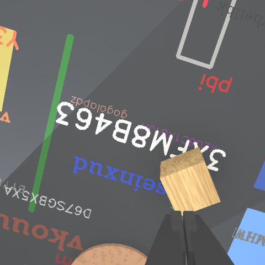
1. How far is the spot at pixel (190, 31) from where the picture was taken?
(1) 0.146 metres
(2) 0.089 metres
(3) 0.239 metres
3
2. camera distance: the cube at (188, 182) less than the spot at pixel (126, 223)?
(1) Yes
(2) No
1
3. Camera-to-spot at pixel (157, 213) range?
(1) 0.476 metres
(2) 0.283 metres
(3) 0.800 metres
2
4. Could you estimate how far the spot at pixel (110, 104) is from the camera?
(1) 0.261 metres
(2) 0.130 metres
1
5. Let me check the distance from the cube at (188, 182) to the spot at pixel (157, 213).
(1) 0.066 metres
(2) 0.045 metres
1
